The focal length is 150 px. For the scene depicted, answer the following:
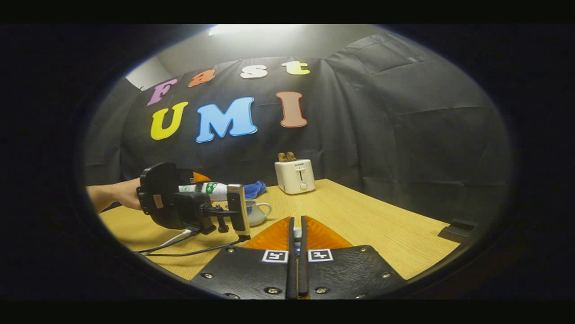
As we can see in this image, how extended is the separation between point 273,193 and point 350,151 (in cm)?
45.5

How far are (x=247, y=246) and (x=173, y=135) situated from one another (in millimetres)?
951

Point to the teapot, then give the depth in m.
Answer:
(257, 213), 0.314 m

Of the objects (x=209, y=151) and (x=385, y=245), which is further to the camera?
(x=209, y=151)

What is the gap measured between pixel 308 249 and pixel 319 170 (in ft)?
2.480

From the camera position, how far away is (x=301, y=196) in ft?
1.704

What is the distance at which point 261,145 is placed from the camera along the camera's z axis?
74.8 centimetres

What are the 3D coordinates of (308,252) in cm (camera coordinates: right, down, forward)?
(1.2, 5.7, 6.9)

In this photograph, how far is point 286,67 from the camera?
0.810 meters

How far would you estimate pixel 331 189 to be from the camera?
1.846ft

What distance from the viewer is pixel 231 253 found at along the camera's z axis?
0.063 meters

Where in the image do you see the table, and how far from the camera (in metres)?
(369, 220), 0.245 metres

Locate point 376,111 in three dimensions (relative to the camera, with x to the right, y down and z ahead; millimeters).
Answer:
(422, -292, 542)

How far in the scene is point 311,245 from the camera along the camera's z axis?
81 millimetres

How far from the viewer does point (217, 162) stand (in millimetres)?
719

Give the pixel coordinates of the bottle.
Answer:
(211,190)

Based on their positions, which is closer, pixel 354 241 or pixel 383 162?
pixel 354 241

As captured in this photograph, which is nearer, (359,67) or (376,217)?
(376,217)

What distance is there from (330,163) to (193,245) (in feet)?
2.504

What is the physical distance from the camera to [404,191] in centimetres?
45.4
